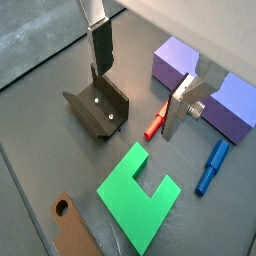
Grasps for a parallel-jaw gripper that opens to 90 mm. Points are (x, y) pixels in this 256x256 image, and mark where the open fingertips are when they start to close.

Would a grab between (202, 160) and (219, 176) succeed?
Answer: Yes

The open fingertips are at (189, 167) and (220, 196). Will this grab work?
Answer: Yes

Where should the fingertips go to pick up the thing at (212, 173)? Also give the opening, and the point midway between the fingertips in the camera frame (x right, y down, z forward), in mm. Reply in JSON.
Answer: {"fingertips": [[200, 159], [221, 178]], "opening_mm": 45, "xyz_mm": [165, 59, 298]}

